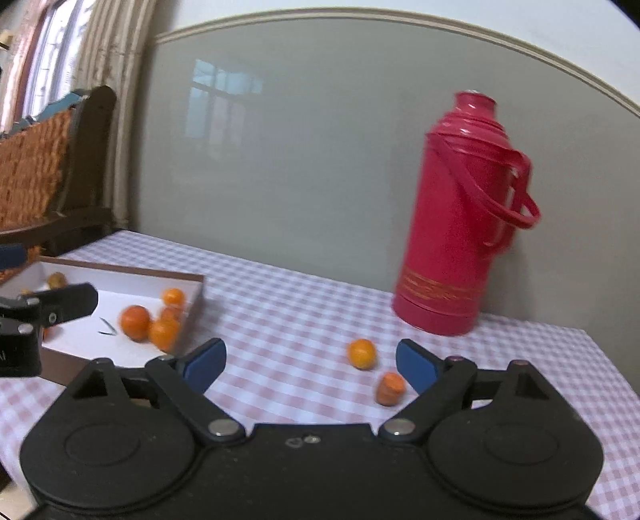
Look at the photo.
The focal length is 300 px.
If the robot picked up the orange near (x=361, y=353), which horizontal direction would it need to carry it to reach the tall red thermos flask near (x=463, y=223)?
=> right
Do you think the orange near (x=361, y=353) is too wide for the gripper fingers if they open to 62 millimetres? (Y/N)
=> N
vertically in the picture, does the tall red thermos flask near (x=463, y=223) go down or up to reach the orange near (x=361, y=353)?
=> down
